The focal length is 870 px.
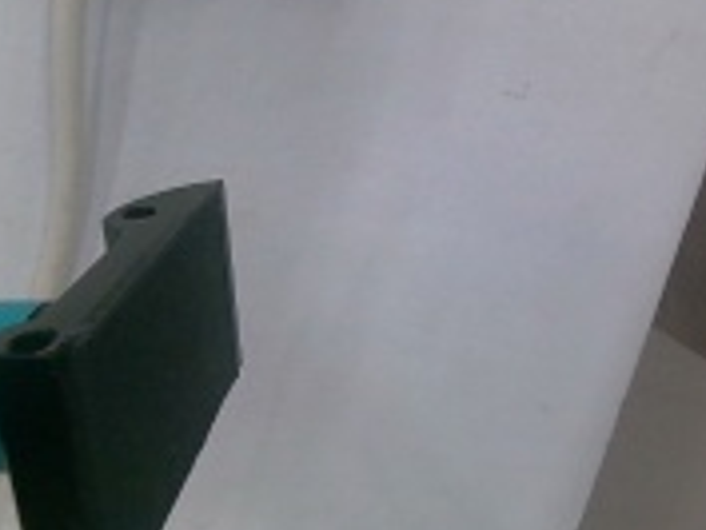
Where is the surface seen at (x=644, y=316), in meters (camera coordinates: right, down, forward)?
(0.088, 0.016, 0.252)

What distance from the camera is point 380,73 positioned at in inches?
8.99

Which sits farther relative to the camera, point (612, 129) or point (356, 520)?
point (356, 520)

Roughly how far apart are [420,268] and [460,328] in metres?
0.022

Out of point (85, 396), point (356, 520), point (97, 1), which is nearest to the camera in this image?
point (85, 396)

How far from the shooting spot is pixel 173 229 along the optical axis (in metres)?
0.094

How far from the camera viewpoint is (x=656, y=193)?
24.0cm

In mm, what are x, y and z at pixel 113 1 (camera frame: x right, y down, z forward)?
(-59, -66, 221)

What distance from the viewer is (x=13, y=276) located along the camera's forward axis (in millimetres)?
241

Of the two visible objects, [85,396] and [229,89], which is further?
[229,89]

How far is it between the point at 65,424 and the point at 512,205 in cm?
18.1

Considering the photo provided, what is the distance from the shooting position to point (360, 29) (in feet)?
0.738

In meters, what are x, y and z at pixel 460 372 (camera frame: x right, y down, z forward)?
(0.032, 0.032, 0.255)

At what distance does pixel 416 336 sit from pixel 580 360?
0.050 meters

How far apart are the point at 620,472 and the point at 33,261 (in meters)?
0.884

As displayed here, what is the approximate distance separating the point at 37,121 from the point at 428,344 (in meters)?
0.120

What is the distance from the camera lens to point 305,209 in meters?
0.239

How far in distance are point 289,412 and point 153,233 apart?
16.9 cm

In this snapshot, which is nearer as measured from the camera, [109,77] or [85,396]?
[85,396]

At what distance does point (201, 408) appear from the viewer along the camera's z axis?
101 mm

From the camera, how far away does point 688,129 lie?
0.235 m

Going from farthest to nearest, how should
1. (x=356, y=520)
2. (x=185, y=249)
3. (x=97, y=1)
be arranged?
(x=356, y=520)
(x=97, y=1)
(x=185, y=249)

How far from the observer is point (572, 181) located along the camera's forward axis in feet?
0.783
